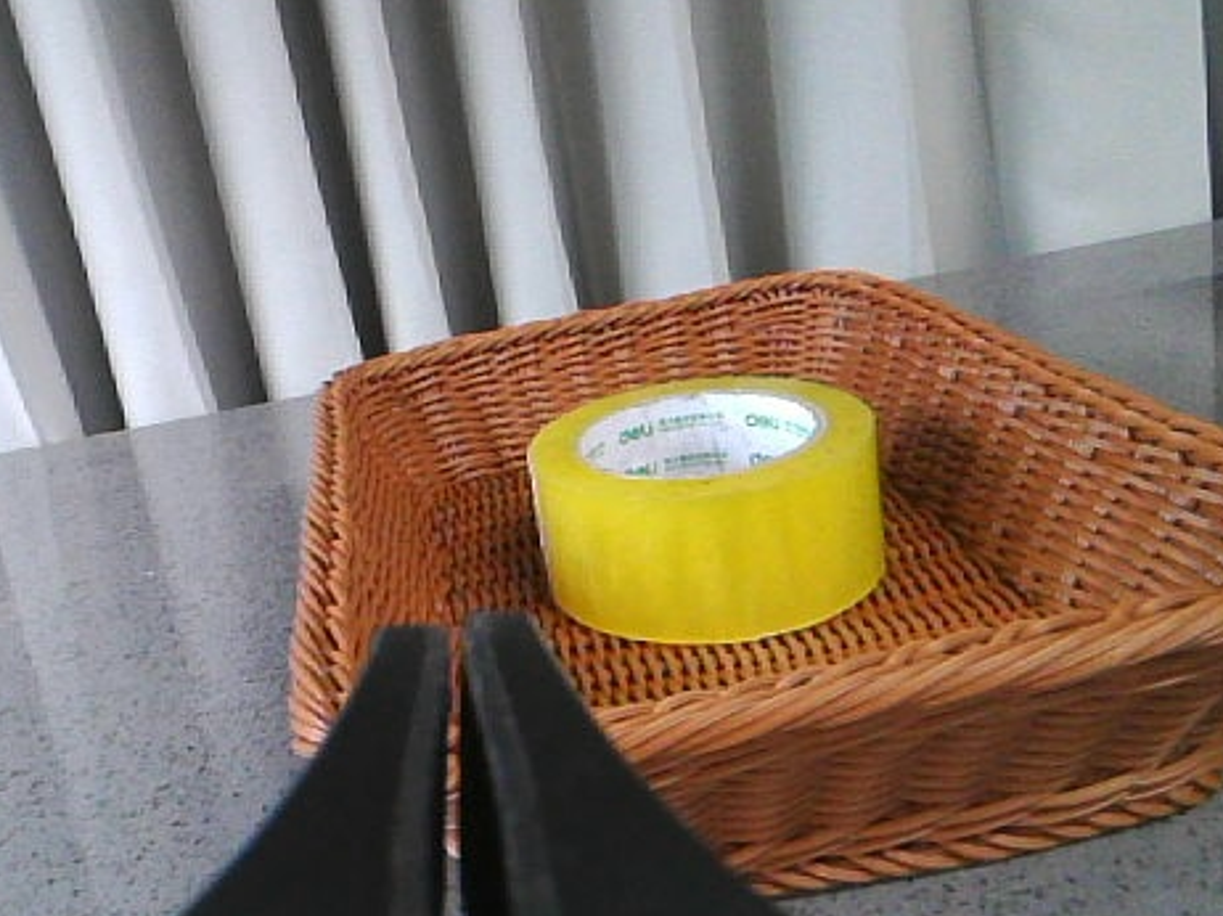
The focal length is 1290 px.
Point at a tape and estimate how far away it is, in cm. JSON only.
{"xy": [705, 509], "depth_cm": 37.9}
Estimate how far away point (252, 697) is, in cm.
43.2
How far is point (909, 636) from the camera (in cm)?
38.4
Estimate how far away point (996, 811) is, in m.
0.297
